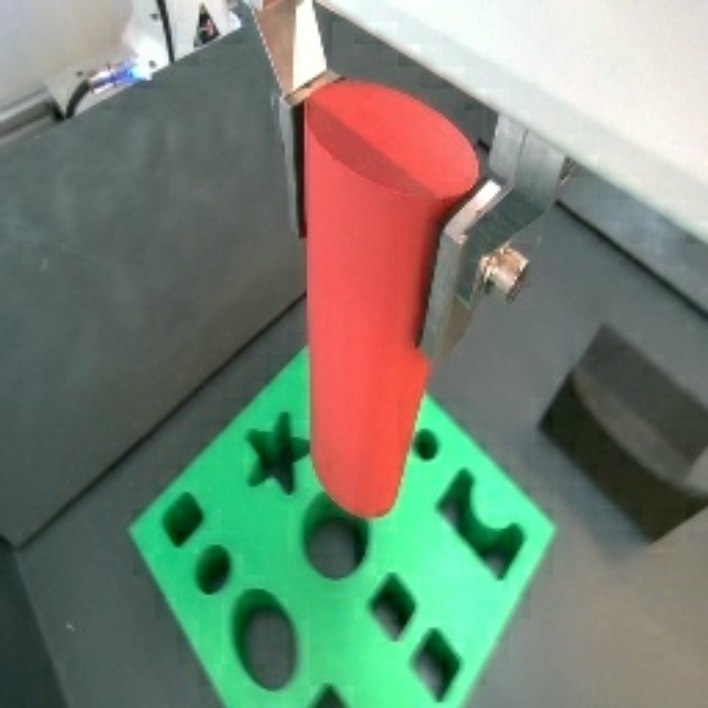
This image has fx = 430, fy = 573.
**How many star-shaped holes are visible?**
There is one star-shaped hole.

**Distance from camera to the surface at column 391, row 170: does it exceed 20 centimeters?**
no

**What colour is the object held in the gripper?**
Red

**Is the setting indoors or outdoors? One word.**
Indoors

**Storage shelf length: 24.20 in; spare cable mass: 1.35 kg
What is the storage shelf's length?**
The storage shelf is 24.20 in long.

